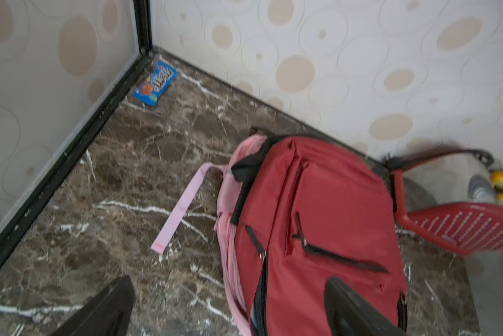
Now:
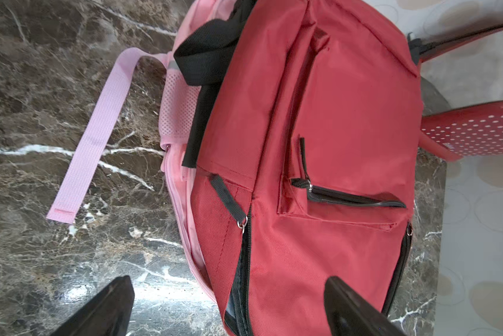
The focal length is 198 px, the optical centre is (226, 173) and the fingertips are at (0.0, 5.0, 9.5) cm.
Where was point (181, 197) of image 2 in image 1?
[225, 245]
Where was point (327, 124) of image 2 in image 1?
[315, 206]
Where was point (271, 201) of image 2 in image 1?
[280, 247]
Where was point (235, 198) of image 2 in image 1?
[259, 240]
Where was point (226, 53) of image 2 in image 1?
[256, 169]
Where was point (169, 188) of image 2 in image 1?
[219, 240]
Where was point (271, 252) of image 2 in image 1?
[281, 283]
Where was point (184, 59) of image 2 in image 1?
[235, 170]
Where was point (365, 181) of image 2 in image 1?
[350, 248]
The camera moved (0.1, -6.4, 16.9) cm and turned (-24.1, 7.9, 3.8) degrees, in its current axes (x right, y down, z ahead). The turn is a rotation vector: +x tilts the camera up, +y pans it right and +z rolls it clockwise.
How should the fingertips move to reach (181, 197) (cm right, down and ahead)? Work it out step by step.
In image 1: (225, 245)
Lens distortion: small, but non-square pixels can throw off triangulation
Depth ≈ 25.1 cm
Right of the camera = (x - centre x) * depth / focal length = (181 - 226) * 25.1 / 198 = -5.7 cm
Down from the camera = (y - centre y) * depth / focal length = (197 - 173) * 25.1 / 198 = 3.0 cm
Offset = (right, down, depth) - fingertips = (-5.7, 3.0, 25.1) - (0.0, 5.0, 9.5) = (-5.7, -2.0, 15.6) cm
Is that point where the fingertips would close? no
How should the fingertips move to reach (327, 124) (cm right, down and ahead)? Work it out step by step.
In image 1: (315, 206)
Lens distortion: small
With the camera's turn undone = (315, 206) rotated by (24.1, -7.9, -3.8) degrees = (285, 117)
Disparity in x = 285 - 327 = -42 px
Pixels from centre = 285 - 226 = 59 px
Depth = (focal length * move right - pixels from centre * move ahead) / disparity = (198 * 0.1 - 59 * 16.9) / (-42) = (19.8 - 997.1) / (-42) = -977.3 / (-42) = 23.3 cm
Right of the camera ≈ 11.9 cm
Down from the camera ≈ -5.4 cm
Offset = (right, down, depth) - fingertips = (11.9, -5.4, 23.3) - (0.0, 5.0, 9.5) = (11.9, -10.4, 13.8) cm
Is that point where the fingertips would close? no
